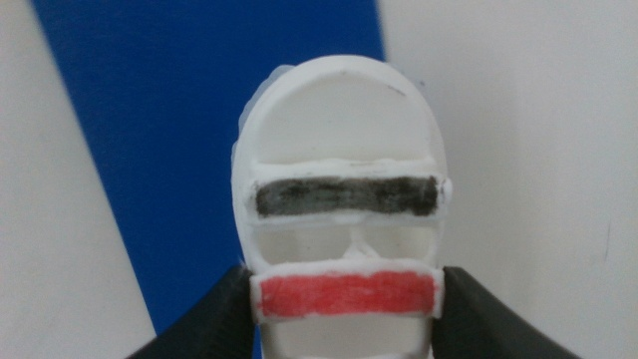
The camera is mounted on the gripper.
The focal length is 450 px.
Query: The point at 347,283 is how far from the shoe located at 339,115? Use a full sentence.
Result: A straight line from the shoe located at 339,115 to the point at 347,283 would be 0.040 m long.
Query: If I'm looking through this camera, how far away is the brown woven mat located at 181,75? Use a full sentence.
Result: I can't tell, because I don't see any brown woven mat.
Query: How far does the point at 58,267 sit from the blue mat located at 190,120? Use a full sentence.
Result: The point at 58,267 lies at a distance from the blue mat located at 190,120 of about 0.074 m.
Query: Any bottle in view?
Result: no
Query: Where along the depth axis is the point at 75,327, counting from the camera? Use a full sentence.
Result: In this image, the depth of the point at 75,327 is roughly 0.174 m.
